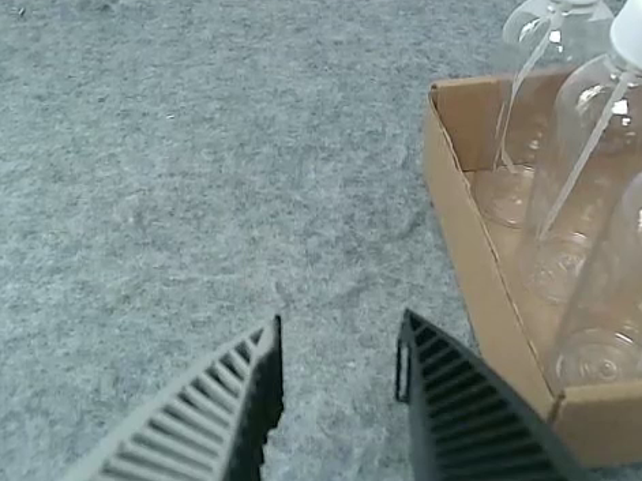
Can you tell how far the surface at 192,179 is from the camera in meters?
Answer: 0.324
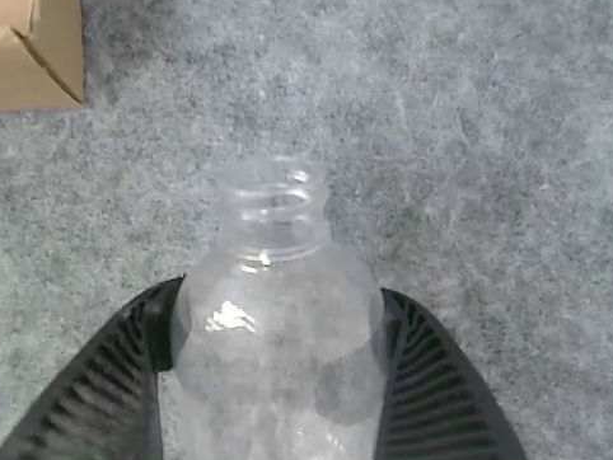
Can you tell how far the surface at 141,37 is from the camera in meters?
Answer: 0.189
